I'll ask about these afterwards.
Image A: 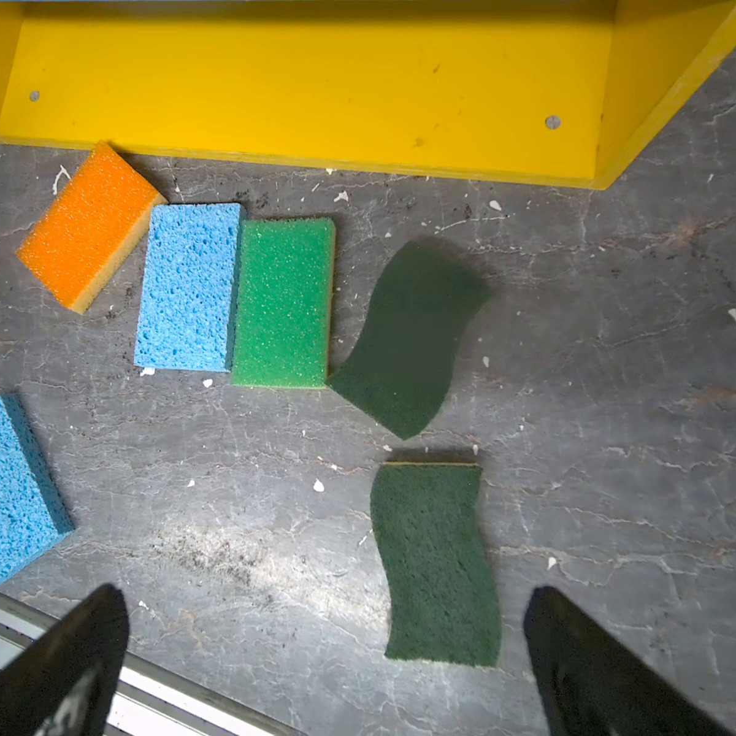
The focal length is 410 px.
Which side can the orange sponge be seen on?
left
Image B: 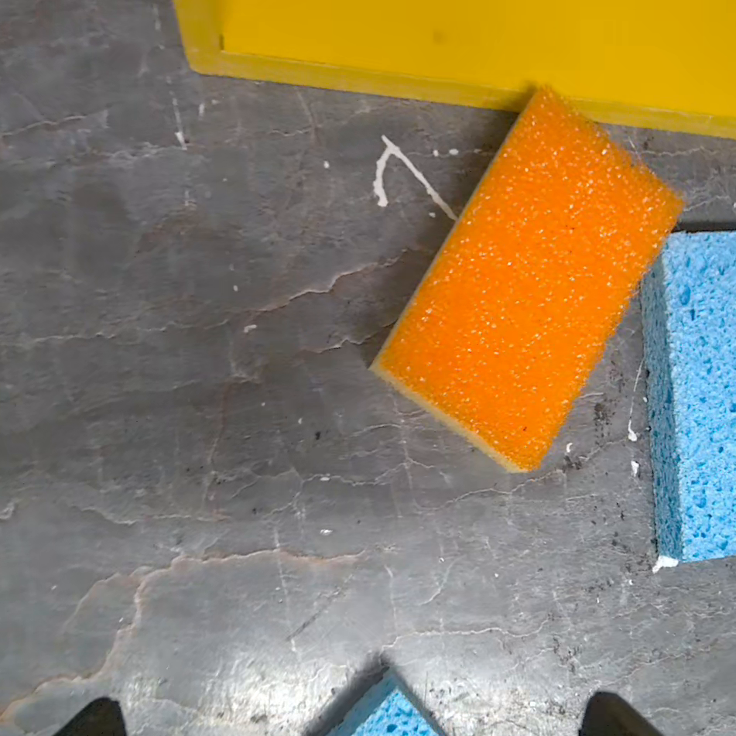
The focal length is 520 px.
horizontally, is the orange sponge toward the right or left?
right
